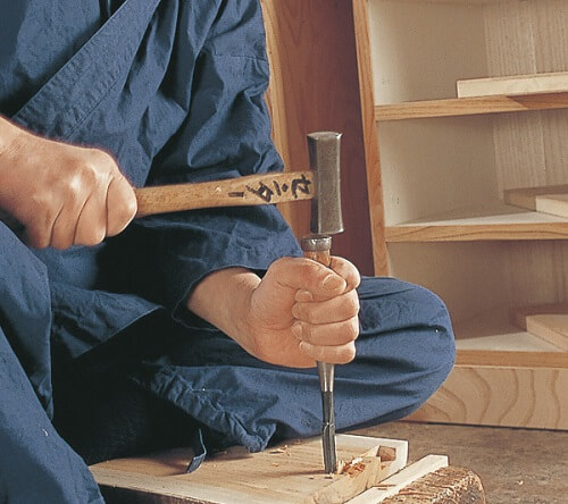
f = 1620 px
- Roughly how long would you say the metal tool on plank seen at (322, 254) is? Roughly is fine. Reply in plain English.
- It's about 0.3 metres long.
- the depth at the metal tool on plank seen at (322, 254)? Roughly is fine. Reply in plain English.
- 1.2 metres.
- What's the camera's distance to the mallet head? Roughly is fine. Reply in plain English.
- Around 1.3 metres.
